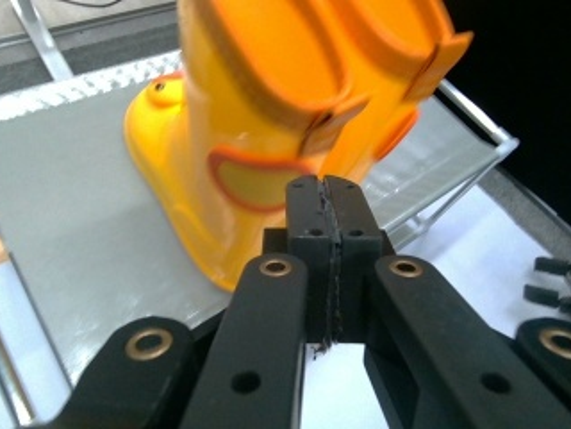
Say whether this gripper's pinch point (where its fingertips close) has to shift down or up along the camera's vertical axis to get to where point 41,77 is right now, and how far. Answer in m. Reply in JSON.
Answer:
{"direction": "up", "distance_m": 0.600}

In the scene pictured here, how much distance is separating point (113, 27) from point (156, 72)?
6.256ft

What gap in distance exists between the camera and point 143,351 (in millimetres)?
61

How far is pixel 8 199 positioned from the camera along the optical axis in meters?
0.284

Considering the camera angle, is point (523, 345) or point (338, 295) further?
point (338, 295)

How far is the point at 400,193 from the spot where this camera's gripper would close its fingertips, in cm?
25.8

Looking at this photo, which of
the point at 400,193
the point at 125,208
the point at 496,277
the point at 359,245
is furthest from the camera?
the point at 496,277

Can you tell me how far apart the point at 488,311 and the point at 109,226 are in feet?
1.598

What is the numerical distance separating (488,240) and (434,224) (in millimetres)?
90

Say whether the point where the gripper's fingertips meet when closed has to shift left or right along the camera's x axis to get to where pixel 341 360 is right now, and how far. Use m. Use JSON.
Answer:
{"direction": "right", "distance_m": 0.053}

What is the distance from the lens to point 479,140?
425 mm

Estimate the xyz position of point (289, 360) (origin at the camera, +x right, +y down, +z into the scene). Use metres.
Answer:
(0.001, 0.021, 0.055)

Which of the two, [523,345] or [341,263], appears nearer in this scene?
[523,345]

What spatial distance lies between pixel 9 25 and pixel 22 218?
200.5 centimetres

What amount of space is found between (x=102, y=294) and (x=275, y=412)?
0.248 meters

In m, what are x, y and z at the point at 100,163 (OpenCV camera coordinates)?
(-0.150, -0.041, 0.317)

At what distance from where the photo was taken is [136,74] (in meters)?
0.385

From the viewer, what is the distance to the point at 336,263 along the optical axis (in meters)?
0.088

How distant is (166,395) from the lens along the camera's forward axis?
5.3 centimetres

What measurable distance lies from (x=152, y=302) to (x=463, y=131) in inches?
13.83

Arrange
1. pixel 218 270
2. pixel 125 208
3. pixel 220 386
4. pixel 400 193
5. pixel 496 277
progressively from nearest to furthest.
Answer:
pixel 220 386 < pixel 218 270 < pixel 125 208 < pixel 400 193 < pixel 496 277

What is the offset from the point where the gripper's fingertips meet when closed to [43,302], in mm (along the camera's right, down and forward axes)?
(-168, 49, 138)

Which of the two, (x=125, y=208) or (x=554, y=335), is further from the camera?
(x=125, y=208)

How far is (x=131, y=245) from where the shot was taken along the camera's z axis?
0.932 ft

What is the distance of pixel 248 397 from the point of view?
0.161 feet

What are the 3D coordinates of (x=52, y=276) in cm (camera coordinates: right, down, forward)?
(-15.6, 4.1, 26.2)

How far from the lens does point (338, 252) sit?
8.8cm
